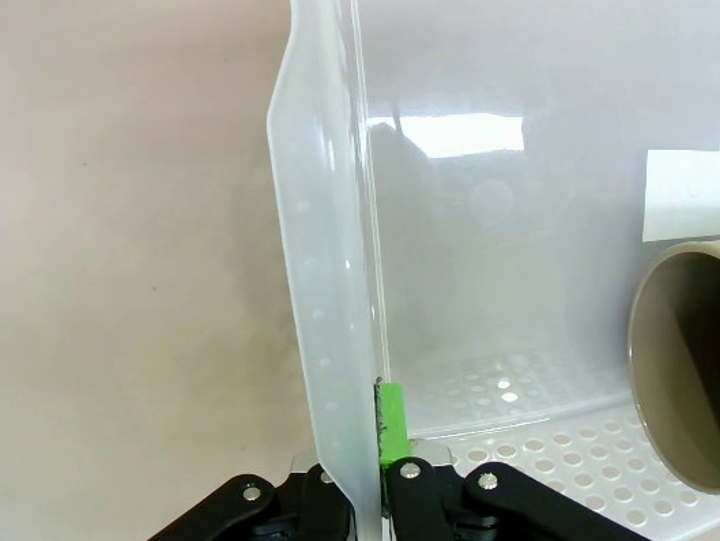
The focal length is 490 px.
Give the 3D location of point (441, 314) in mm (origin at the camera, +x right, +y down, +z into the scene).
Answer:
(30, 16, 181)

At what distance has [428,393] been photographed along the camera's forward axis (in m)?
0.19

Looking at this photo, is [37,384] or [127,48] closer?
[127,48]

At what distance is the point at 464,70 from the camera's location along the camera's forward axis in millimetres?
152

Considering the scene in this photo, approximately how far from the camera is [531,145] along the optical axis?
0.532 feet

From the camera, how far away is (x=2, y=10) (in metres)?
0.13

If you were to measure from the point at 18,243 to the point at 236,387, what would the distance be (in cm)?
10.2

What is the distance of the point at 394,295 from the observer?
0.18 metres

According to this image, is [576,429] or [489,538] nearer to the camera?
[489,538]

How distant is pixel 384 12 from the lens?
14.5cm

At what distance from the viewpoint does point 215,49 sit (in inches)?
5.65

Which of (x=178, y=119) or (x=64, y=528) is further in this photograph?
(x=64, y=528)

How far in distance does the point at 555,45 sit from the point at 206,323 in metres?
0.16

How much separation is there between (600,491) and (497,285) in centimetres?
9.3

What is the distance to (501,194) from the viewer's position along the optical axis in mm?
167

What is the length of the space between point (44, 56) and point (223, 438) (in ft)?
0.53

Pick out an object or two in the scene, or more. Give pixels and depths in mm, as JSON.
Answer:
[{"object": "wall", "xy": [328, 342], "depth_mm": 92}]

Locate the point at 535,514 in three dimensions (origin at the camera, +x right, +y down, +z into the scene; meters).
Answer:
(0.035, 0.048, 0.086)
